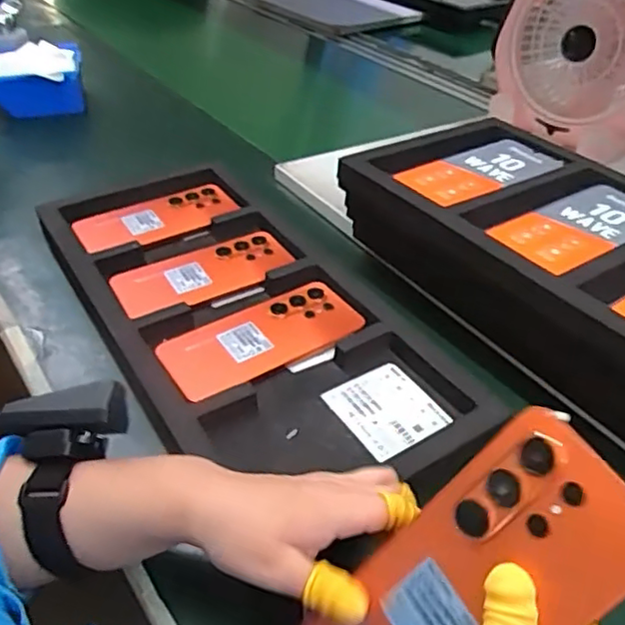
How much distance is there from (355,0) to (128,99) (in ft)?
2.715

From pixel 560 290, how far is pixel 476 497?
0.706ft

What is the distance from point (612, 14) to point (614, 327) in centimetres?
52.5

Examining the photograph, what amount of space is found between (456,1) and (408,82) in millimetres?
532

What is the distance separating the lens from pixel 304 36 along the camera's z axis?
1327 mm

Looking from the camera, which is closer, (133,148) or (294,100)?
(133,148)

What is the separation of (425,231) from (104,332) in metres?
0.283

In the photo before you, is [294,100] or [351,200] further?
[294,100]

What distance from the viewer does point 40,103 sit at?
0.895m

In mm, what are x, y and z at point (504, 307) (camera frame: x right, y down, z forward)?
(147, -4, 476)

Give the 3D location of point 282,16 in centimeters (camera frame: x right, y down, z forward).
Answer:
(-6.8, -66.0, 139.1)

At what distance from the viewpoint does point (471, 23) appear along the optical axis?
145.1 cm

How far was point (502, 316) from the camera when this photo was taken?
1.592ft

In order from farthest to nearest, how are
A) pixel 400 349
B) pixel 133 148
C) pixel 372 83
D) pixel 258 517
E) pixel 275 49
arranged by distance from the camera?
1. pixel 275 49
2. pixel 372 83
3. pixel 133 148
4. pixel 400 349
5. pixel 258 517

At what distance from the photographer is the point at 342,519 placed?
0.316m

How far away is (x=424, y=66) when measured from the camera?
46.55 inches

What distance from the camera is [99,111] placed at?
960 mm

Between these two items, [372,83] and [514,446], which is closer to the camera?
[514,446]

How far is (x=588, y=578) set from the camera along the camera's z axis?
0.820 ft

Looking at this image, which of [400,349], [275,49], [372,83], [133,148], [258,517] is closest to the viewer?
[258,517]

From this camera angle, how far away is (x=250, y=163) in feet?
2.812

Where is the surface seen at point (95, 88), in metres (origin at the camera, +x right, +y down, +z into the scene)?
(-0.341, -0.352, 0.981)

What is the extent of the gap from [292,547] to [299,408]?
182 millimetres
